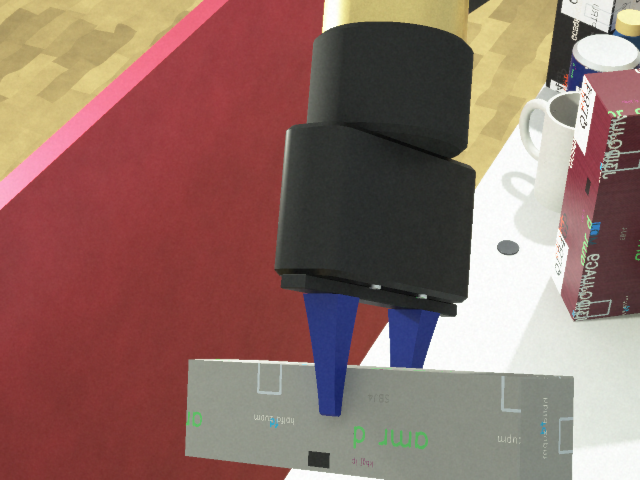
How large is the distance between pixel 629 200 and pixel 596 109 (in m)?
0.085

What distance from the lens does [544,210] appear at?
1.276 meters

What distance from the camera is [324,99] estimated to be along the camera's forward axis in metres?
0.563

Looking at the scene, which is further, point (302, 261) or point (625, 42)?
point (625, 42)

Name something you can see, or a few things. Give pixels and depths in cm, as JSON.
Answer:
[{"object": "coin", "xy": [508, 247], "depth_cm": 123.0}]

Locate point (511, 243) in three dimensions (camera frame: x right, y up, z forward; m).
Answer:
(0.181, -0.003, 1.234)

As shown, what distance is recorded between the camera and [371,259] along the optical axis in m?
0.544

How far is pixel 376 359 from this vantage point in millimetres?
1119

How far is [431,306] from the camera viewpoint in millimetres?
595

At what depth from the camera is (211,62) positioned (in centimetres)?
119.2

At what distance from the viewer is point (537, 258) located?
1221mm

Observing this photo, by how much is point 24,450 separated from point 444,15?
2.185 ft

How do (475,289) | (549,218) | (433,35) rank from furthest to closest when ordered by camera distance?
(549,218) → (475,289) → (433,35)

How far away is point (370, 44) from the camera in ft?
1.813

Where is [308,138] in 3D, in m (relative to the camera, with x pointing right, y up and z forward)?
(-0.005, 0.042, 0.541)

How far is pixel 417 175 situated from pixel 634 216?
561mm

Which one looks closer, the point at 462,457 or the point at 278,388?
the point at 462,457

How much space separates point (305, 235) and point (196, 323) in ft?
2.681
